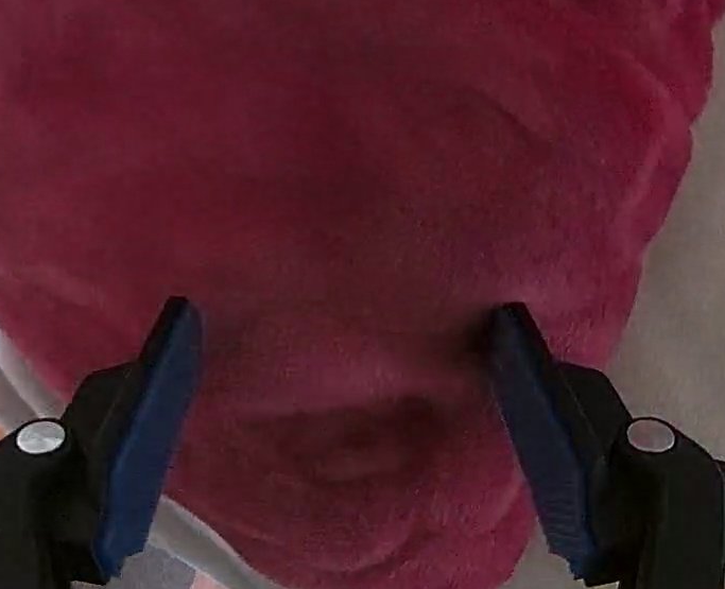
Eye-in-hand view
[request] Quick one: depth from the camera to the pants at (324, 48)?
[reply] Along the camera's viewing axis, the pants at (324, 48) are 4.6 in out.
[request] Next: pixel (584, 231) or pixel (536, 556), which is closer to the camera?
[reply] Checking pixel (584, 231) against pixel (536, 556), the one with less depth is pixel (584, 231).
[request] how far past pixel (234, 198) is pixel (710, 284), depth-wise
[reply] The depth of pixel (710, 284) minus the depth of pixel (234, 198) comes out to 0.9 in.
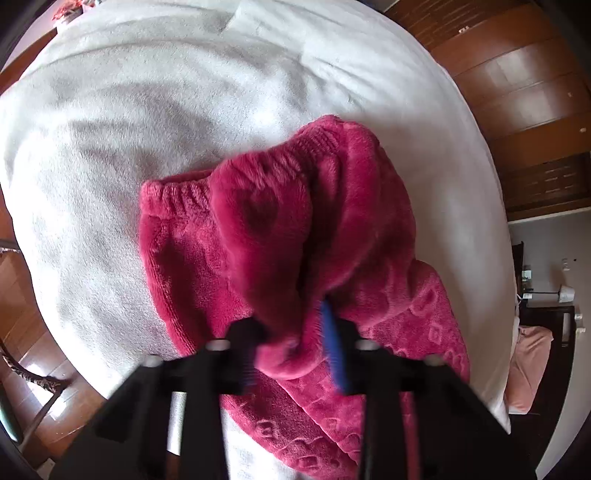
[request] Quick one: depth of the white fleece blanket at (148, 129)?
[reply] Along the camera's viewing axis, the white fleece blanket at (148, 129) is 5.8 in out.
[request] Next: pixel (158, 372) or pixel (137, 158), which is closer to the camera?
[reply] Checking pixel (158, 372) against pixel (137, 158), the one with less depth is pixel (158, 372).
